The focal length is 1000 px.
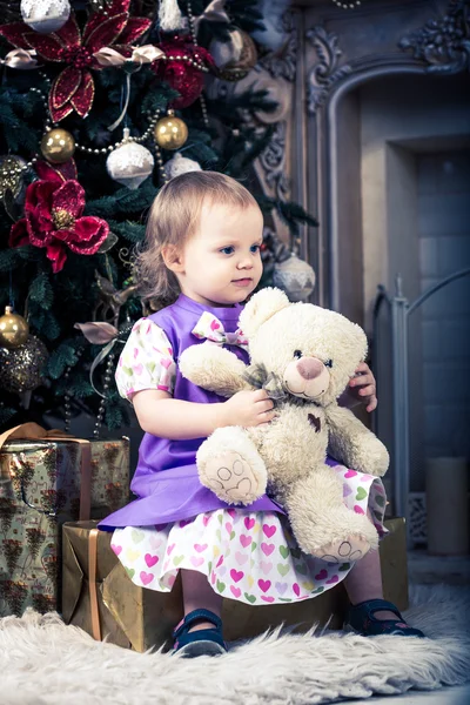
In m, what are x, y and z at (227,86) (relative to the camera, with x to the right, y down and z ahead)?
(-0.02, -0.78, 2.92)

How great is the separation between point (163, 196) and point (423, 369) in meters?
1.64

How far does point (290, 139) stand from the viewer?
3037mm

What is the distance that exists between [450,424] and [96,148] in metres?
1.50

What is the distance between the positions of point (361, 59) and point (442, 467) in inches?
48.7

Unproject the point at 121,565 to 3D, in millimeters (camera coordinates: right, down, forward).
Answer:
(-179, 336, 1571)

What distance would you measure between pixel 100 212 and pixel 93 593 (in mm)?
868

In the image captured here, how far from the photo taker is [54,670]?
53.6 inches

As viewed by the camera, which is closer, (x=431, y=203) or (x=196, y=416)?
(x=196, y=416)

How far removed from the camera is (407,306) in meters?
2.89

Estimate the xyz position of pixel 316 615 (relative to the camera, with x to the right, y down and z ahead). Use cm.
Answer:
(14, 44, 167)

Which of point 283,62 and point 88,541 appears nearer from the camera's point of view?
point 88,541

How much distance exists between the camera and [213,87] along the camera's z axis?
2.94 metres

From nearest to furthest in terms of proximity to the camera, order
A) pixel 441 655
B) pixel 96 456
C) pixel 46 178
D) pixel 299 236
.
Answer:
pixel 441 655 < pixel 96 456 < pixel 46 178 < pixel 299 236

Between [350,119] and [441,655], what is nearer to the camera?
[441,655]

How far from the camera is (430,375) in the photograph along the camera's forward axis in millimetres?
3178

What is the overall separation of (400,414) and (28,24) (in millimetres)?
1448

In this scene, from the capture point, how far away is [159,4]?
2.30 m

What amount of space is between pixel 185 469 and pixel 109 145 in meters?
1.00

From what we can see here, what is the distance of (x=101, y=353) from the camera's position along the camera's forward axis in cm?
212

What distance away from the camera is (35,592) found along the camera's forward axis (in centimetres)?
174

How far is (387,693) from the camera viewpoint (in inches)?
54.1

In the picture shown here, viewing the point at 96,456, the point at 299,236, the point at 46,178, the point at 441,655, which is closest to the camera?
the point at 441,655
